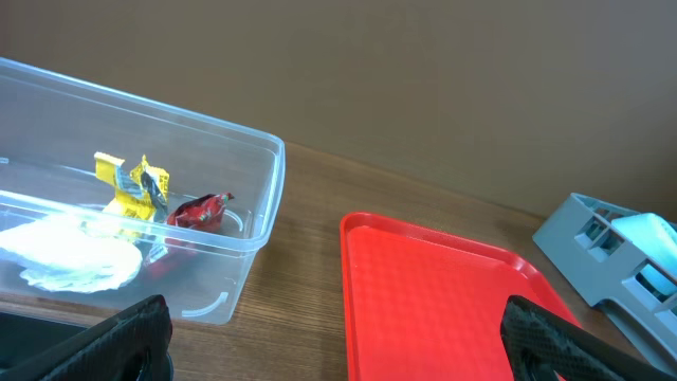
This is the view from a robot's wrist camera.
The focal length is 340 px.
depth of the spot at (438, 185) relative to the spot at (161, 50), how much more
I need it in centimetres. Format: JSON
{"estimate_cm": 15}
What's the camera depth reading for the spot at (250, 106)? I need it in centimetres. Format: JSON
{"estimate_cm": 58}
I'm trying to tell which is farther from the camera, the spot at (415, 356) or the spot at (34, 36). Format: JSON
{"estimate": "spot at (34, 36)"}
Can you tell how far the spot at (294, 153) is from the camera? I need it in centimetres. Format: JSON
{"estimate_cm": 58}
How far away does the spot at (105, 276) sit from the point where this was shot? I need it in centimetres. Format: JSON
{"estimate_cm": 24}
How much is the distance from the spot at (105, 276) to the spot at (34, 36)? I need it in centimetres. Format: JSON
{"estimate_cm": 48}
